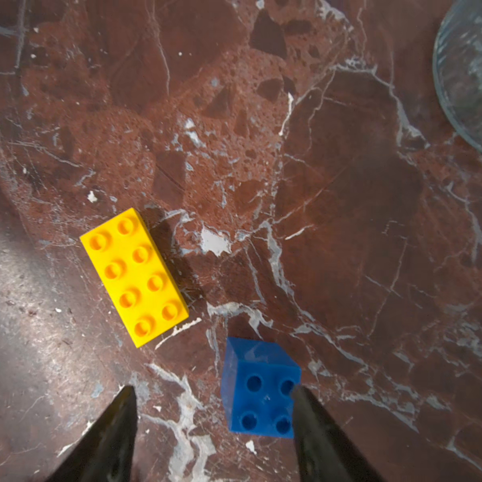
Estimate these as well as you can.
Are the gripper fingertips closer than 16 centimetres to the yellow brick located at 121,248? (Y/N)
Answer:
Y
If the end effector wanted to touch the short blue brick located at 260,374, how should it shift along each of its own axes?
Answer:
2.2 centimetres right, then 2.2 centimetres down, then 2.7 centimetres forward
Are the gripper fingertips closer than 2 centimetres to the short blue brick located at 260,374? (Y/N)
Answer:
N
